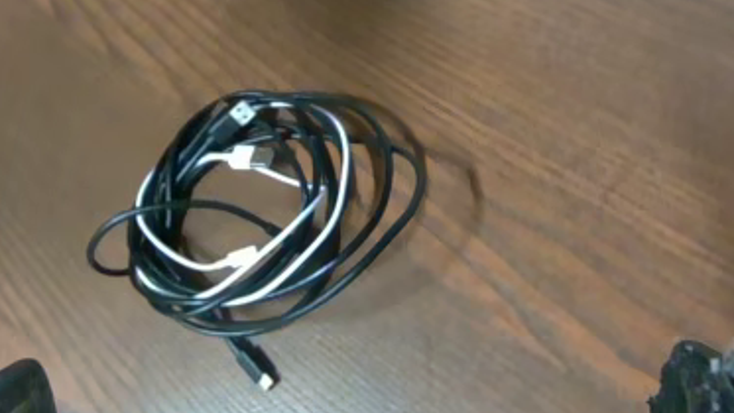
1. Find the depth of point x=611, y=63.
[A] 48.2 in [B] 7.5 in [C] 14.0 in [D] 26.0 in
C
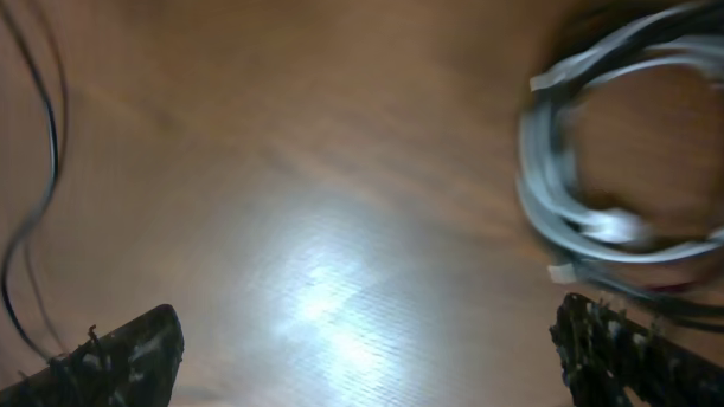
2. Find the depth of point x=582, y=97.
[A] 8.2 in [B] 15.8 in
A
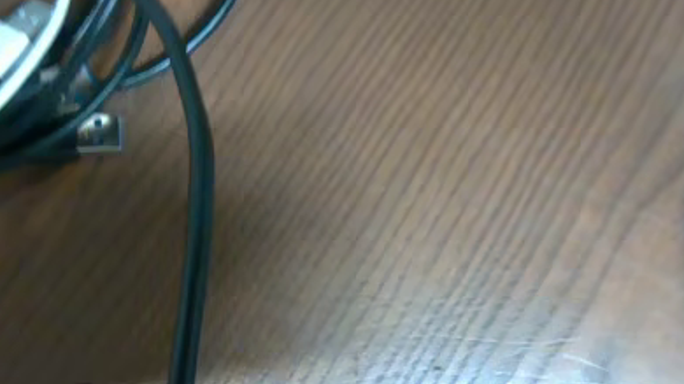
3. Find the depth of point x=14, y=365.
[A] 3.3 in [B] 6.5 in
B
